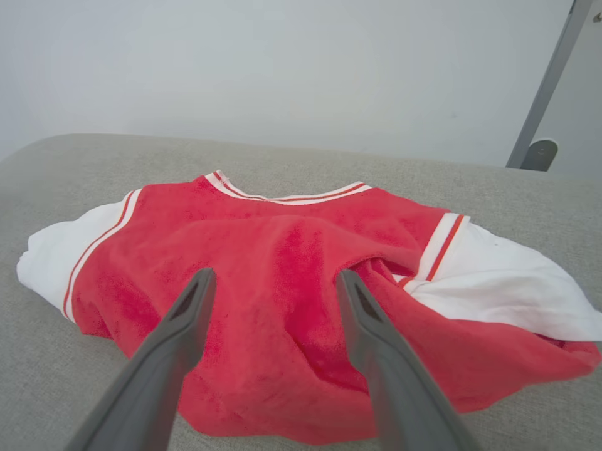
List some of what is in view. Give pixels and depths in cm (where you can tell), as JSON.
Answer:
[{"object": "metal leg", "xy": [546, 94], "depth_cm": 45.5}, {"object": "garment", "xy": [273, 269]}]

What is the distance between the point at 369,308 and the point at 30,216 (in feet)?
1.420

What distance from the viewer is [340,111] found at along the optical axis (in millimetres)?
509

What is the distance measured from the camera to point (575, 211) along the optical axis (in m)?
0.265

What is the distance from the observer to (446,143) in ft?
1.699

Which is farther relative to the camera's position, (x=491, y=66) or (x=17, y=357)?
(x=491, y=66)

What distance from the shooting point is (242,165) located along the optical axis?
359 millimetres

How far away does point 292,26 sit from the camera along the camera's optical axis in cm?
44.0

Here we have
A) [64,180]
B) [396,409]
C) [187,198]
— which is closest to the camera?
[396,409]

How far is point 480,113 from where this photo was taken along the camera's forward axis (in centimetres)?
48.0

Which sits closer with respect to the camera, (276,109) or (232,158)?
(232,158)

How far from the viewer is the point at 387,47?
444 mm

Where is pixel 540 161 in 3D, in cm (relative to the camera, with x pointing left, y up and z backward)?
(-38.7, 10.3, -52.8)

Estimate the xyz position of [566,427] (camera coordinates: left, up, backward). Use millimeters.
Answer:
(-137, -104, -165)

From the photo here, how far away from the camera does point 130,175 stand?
0.376m

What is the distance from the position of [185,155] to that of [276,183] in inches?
5.89

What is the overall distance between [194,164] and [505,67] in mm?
431

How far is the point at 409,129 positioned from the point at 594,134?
0.267 m
